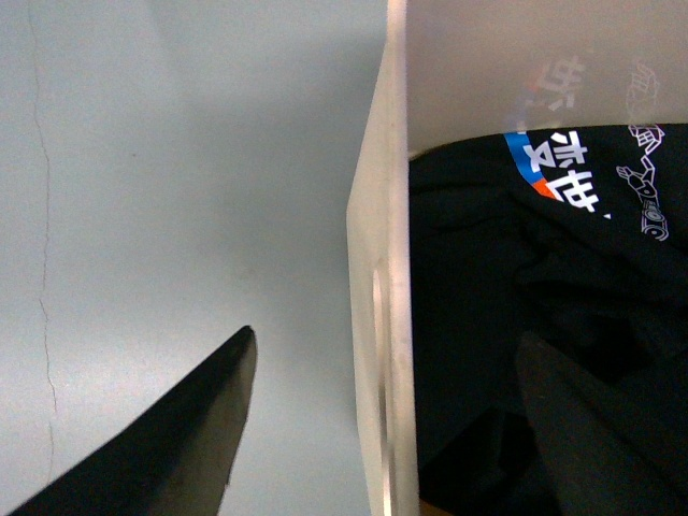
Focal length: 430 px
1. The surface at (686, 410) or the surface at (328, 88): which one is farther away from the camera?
the surface at (328, 88)
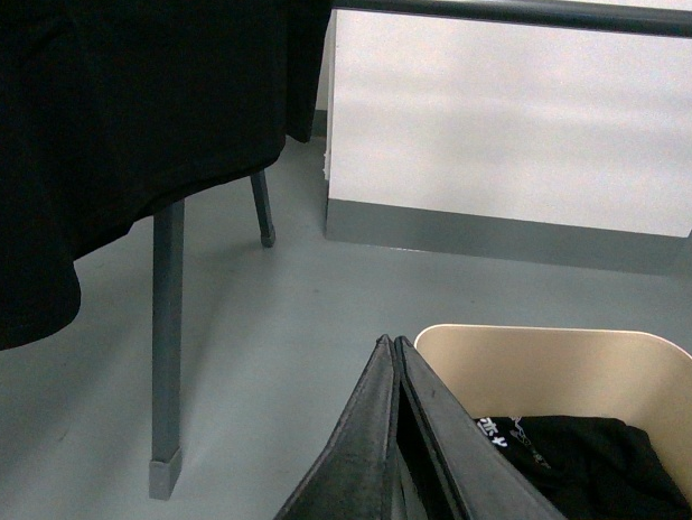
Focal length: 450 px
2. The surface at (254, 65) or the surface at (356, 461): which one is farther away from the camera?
the surface at (254, 65)
